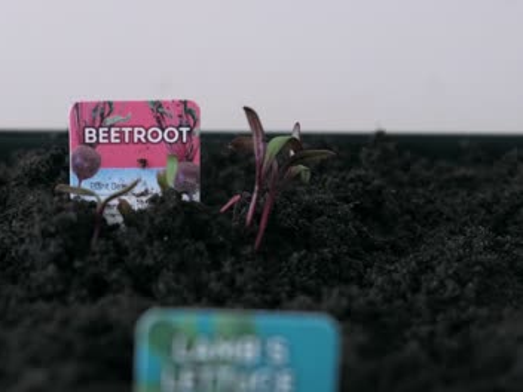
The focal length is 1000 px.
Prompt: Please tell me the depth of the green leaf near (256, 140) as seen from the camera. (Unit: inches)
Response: 15.3 inches

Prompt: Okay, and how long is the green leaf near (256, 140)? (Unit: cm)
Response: 2.8 centimeters

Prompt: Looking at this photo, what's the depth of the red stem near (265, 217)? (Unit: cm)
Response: 38.4 centimeters

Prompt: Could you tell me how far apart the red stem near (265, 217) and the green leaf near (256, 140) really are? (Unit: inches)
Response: 1.2 inches

